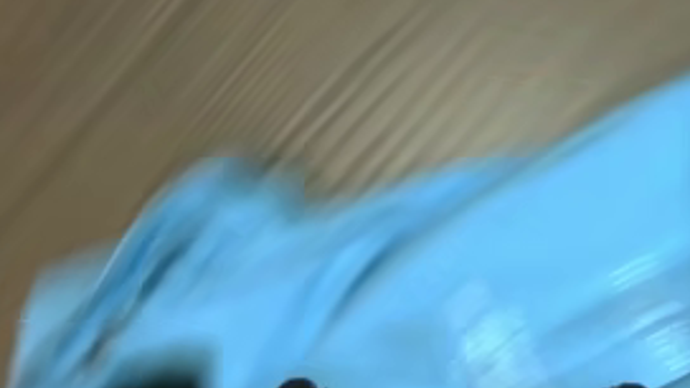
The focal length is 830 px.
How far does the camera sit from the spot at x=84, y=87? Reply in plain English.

From where the picture was taken, the spot at x=84, y=87 is about 416 mm away.

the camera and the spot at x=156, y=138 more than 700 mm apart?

no

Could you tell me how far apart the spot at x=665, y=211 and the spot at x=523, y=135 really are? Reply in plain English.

Going straight from the spot at x=665, y=211 to the spot at x=523, y=135 covers 63 mm.

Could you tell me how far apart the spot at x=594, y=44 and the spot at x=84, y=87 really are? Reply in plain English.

distance from the spot at x=594, y=44 to the spot at x=84, y=87 is roughly 245 mm

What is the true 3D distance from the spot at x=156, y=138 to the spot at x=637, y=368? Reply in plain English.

The Euclidean distance from the spot at x=156, y=138 to the spot at x=637, y=368 measures 237 mm.

